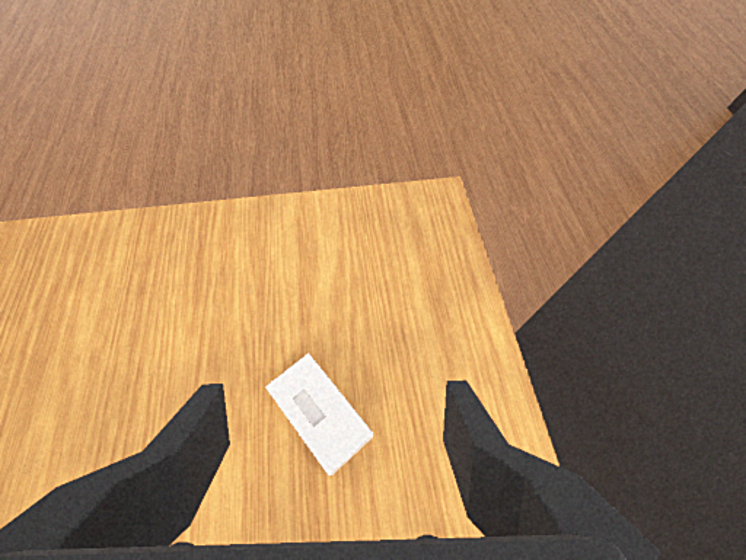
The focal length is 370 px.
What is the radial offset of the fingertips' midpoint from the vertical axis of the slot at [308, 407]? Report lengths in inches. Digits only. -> 1.9
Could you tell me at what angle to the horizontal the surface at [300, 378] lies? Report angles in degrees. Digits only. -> 0
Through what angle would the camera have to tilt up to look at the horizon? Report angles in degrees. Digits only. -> 61
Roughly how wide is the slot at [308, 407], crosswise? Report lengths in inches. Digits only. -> 0.5
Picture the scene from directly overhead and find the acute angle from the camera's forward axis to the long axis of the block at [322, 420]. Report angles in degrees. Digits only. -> 42
